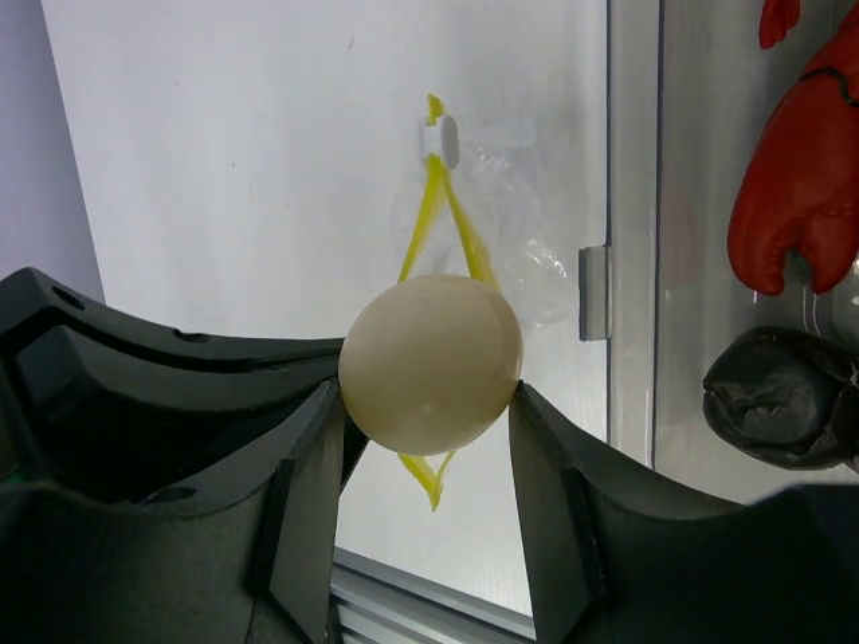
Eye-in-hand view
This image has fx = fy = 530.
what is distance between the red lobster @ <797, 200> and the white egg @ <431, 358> It comes to 0.17 m.
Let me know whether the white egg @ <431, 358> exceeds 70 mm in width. No.
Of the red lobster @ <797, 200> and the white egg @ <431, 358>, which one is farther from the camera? The red lobster is farther.
